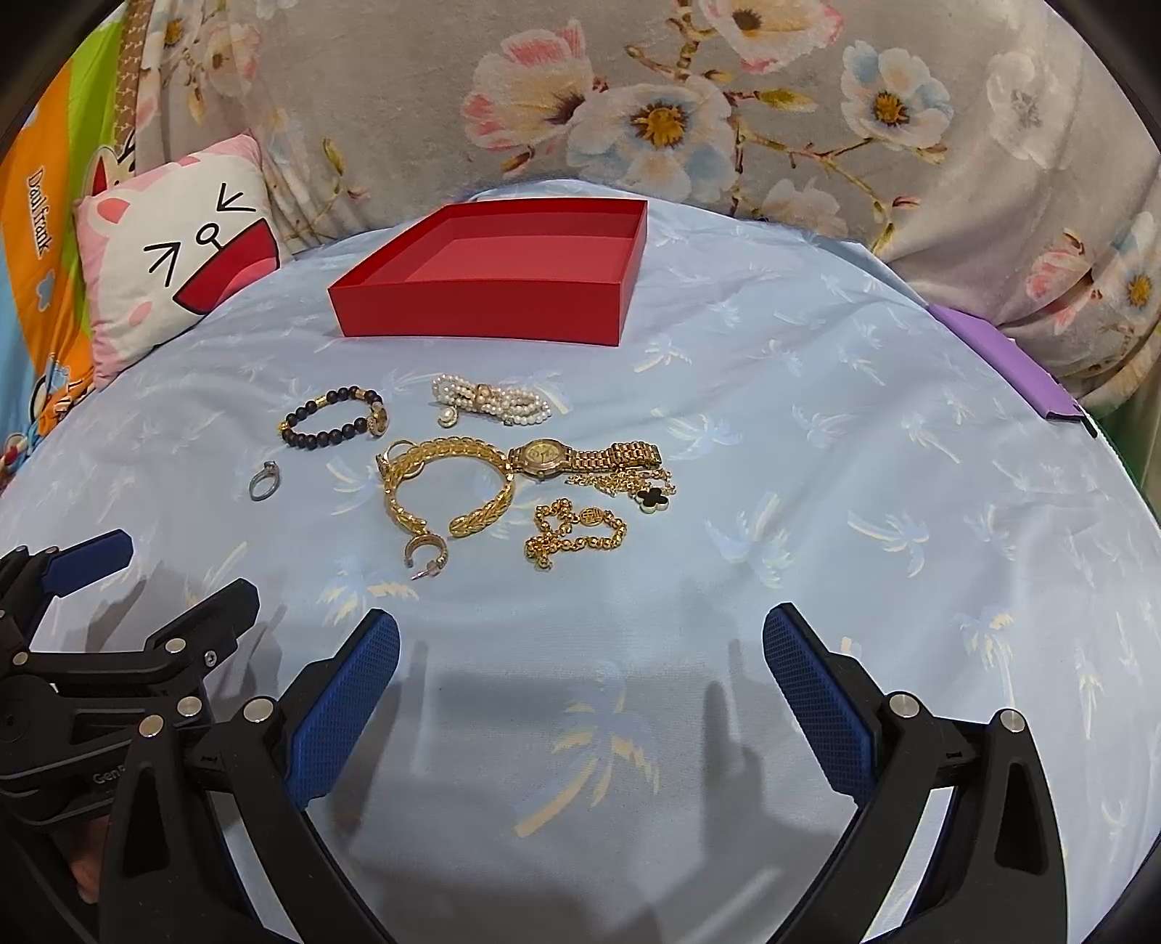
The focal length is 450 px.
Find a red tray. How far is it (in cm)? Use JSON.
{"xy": [481, 290], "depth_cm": 28.3}
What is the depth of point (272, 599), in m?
0.151
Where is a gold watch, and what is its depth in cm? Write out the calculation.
Pixel: (546, 457)
Edge pixels: (510, 462), (658, 447)
Span in pixels = sqrt((658 - 510)^2 + (462 - 447)^2) = 149 px
Physical span ≈ 7.0 cm
Distance from the camera = focal length * physical span / span in pixels = 450 * 7.0 / 149 = 21.1 cm
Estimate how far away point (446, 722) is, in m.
0.124
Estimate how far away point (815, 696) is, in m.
0.080
